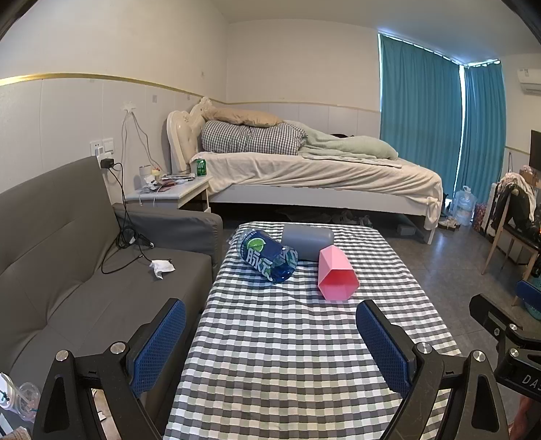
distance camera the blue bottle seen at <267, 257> Roughly 367 mm
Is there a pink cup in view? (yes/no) Yes
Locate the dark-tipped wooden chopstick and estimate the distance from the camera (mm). Not visible
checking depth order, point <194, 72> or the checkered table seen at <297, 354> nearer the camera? The checkered table seen at <297, 354>
